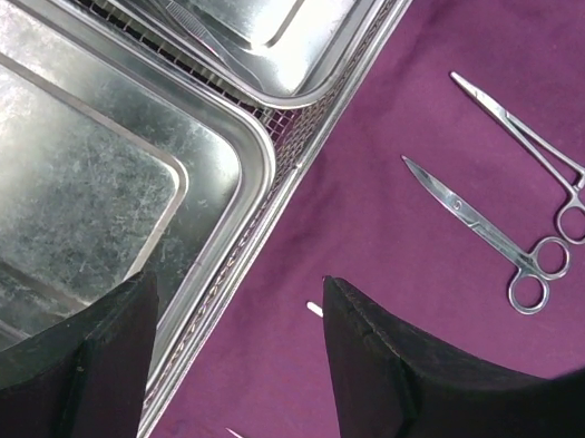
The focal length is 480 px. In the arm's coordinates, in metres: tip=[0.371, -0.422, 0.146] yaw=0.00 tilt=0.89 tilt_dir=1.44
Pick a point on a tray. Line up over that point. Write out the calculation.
Tray: pixel (8, 166)
Going straight down, the gripper lands at: (216, 267)
Offset right in the picture ~ -0.102 m
Offset up in the picture ~ 0.049 m
Picture right, in the arm's axes = (cos(yaw), sin(yaw)) = (cos(0.00), sin(0.00)) = (1.000, 0.000)
Picture up, in the arm's axes = (-sin(yaw), cos(yaw)) = (0.000, 1.000)
Move = offset right * picture right + offset up * picture up = -0.102 * (1.000, 0.000) + 0.049 * (0.000, 1.000) = (-0.102, 0.049) m
Target = tip + move = (0.371, -0.422) + (-0.102, 0.049) = (0.269, -0.373) m
Distance to move = sqrt((-0.102)**2 + 0.049**2) = 0.113 m
Lined up to begin with (within 0.02 m)? 0.113 >= 0.02, so no
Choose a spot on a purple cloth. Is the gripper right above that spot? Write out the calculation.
Purple cloth: pixel (578, 33)
Going straight down, the gripper lands at: (216, 267)
Offset right in the picture ~ 0.234 m
Offset up in the picture ~ 0.139 m
Picture right, in the arm's axes = (cos(yaw), sin(yaw)) = (cos(0.00), sin(0.00)) = (1.000, 0.000)
Picture up, in the arm's axes = (-sin(yaw), cos(yaw)) = (0.000, 1.000)
Move = offset right * picture right + offset up * picture up = 0.234 * (1.000, 0.000) + 0.139 * (0.000, 1.000) = (0.234, 0.139) m
Target = tip + move = (0.371, -0.422) + (0.234, 0.139) = (0.605, -0.283) m
Distance to move = sqrt(0.234**2 + 0.139**2) = 0.272 m
Lined up (within 0.02 m)? 0.272 >= 0.02, so no
